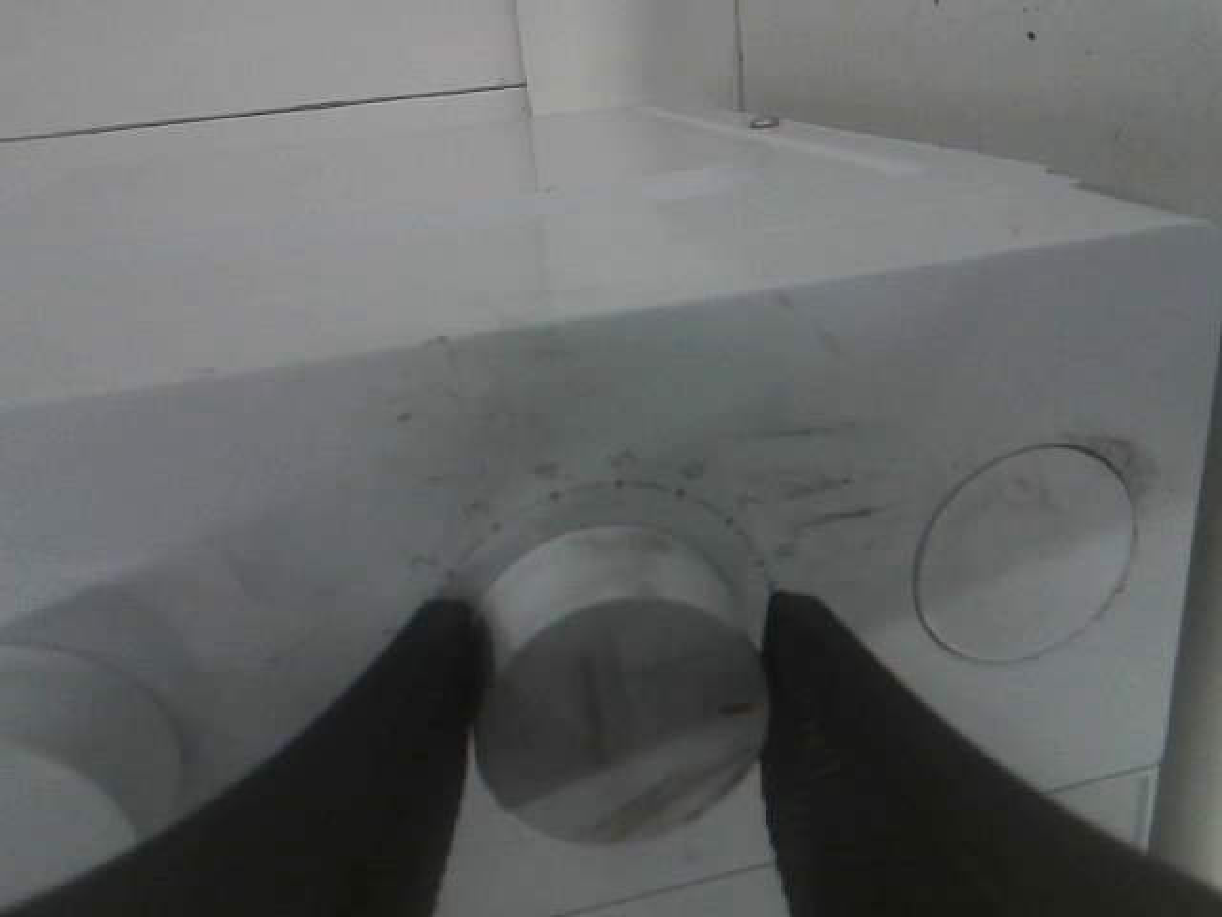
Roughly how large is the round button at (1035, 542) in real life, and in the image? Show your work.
Physical size ~ 3.6 cm
Edges: (932, 640), (1117, 466)
Size in pixels = sqrt((1117 - 932)**2 + (640 - 466)**2) = 254 px
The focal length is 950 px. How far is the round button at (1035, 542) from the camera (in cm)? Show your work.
Depth = focal length * physical size / size in pixels = 950 * 3.6 / 254 = 13.5 cm
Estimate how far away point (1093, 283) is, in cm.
12.7
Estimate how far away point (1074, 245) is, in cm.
12.5
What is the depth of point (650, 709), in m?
0.112
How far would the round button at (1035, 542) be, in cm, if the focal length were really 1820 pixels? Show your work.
Depth = focal length * physical size / size in pixels = 1820 * 3.6 / 254 = 25.8 cm
